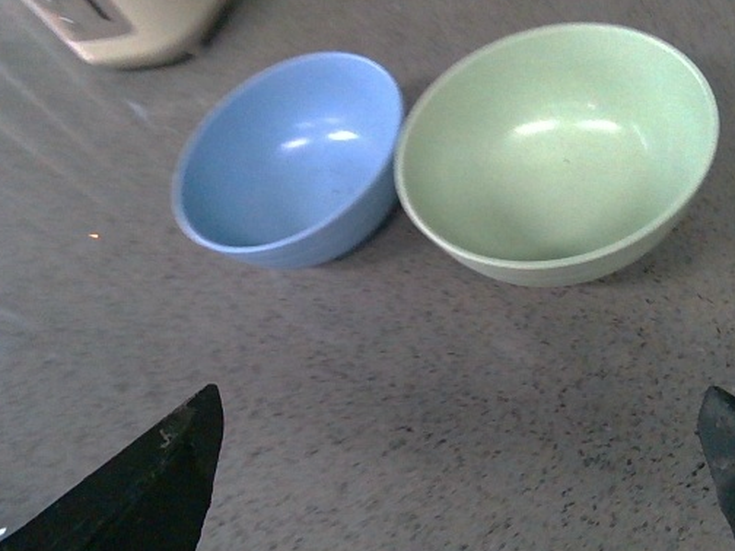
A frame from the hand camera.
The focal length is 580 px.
Find the distance between pixel 693,290 and the camera. A rough figure will do. Write numbers in words.

two hundred forty millimetres

In terms of depth, which comes first from the camera: pixel 576,72 or pixel 88,333?

pixel 576,72

Depth of pixel 267,232 from the viewer? A rough figure will do. Write numbers in words.

three hundred thirty-nine millimetres

Now determine: pixel 148,522 or pixel 734,245, which is farther from the camera?

pixel 734,245

Looking at this photo, what's the depth of pixel 261,494? A rough figure will do. Write numbers in words.

two hundred seventy-four millimetres

